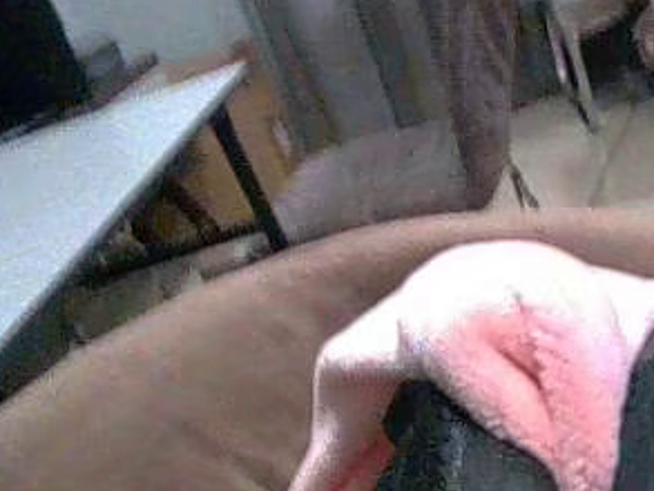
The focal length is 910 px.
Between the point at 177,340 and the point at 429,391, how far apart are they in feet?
1.827

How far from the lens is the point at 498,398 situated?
0.223ft

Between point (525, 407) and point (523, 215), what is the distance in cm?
65.0

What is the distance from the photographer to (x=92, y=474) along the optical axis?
52.2 centimetres

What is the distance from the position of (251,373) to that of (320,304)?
0.077 meters

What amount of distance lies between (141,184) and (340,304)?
1.417 feet

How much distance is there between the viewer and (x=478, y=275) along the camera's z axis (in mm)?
74

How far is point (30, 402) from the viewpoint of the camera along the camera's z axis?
0.594 metres

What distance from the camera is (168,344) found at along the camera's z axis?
617mm

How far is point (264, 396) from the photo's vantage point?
1.914 feet

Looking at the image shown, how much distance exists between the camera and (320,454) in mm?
103

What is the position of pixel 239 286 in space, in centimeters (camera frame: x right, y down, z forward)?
(-6.1, 3.0, 67.2)

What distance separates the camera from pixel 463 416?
0.069m

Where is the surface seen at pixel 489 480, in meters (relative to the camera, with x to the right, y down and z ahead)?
(0.011, 0.017, 0.064)

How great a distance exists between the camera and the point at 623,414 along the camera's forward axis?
6.8 cm

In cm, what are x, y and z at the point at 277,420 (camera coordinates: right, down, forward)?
(-3.0, 10.9, 57.6)
